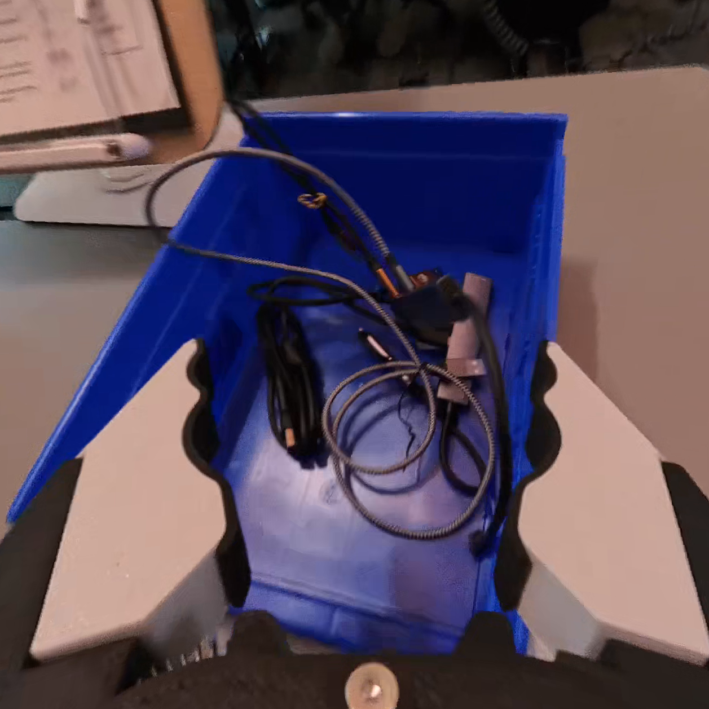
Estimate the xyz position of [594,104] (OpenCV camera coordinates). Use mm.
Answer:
(222, -228, 422)

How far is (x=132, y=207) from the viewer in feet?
1.506

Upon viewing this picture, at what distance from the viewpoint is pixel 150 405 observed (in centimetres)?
10.0

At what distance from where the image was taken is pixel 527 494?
7.6 cm

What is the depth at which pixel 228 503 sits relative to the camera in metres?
0.077

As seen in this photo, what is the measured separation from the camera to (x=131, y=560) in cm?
6.7

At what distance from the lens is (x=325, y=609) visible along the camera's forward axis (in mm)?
200

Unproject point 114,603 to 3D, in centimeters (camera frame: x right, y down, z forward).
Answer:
(-3.2, 3.4, 6.1)

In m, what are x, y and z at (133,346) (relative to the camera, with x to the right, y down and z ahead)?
(-0.117, -0.003, 0.246)

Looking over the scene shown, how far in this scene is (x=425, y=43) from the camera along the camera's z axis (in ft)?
6.086

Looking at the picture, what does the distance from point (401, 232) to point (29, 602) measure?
33.4 centimetres

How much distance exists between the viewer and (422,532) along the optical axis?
0.816 feet

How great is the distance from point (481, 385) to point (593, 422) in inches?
8.03

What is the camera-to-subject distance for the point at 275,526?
0.892 ft
